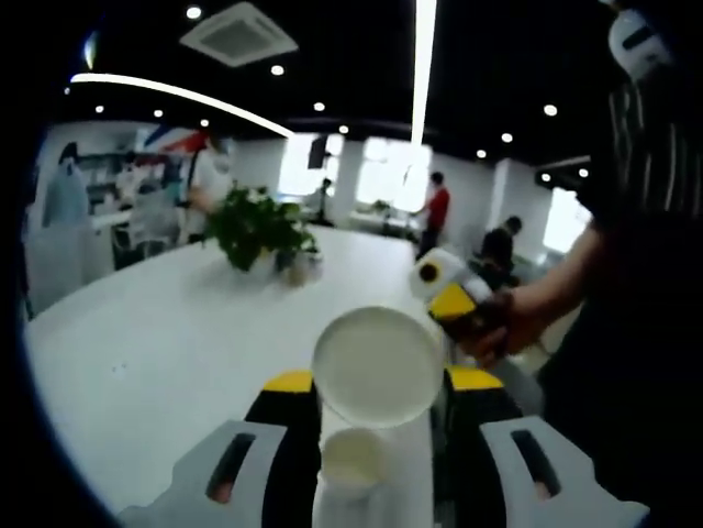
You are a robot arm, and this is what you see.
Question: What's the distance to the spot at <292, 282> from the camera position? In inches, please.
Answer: about 30.4 inches

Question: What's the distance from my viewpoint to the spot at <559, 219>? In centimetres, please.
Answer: about 346.4 centimetres

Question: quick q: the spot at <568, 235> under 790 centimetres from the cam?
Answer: yep

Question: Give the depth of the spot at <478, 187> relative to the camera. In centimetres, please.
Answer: about 466.3 centimetres

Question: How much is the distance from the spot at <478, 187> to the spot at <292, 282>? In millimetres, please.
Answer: about 5050 millimetres

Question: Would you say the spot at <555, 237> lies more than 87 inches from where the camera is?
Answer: yep

